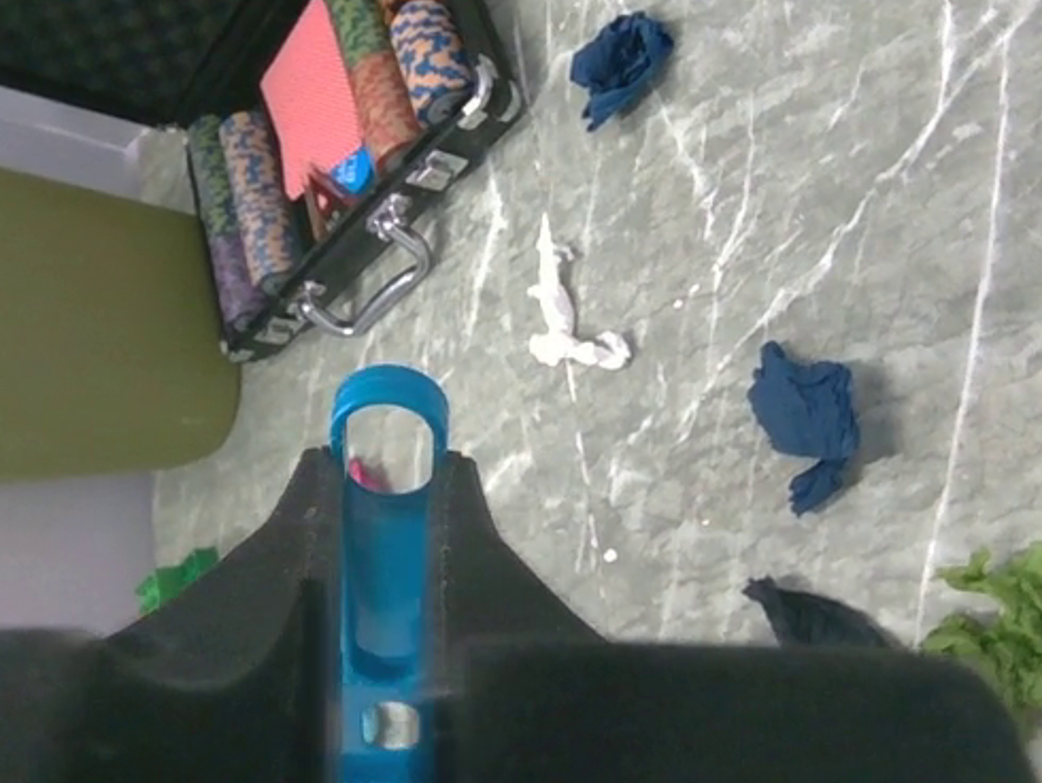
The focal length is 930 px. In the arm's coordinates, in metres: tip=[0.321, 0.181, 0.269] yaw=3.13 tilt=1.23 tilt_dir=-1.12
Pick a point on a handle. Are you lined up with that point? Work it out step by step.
Handle: pixel (388, 226)
Where the gripper would land, going straight down: (1020, 474)
Error right in the image: about -0.301 m
Error up in the image: about 0.145 m
Image right, in the arm's axes = (cos(yaw), sin(yaw)) = (cos(3.13), sin(3.13)) = (-1.000, 0.012)
Image up, in the arm's axes = (-sin(yaw), cos(yaw)) = (-0.012, -1.000)
Move = error right * image right + error up * image up = -0.301 * (-1.000, 0.012) + 0.145 * (-0.012, -1.000) = (0.299, -0.149) m
Goal = tip + move = (0.321, 0.181) + (0.299, -0.149) = (0.620, 0.032) m
Length of the move = sqrt(0.299^2 + (-0.149)^2) = 0.334 m
Lined up (within 0.02 m)? 0.334 >= 0.02, so no
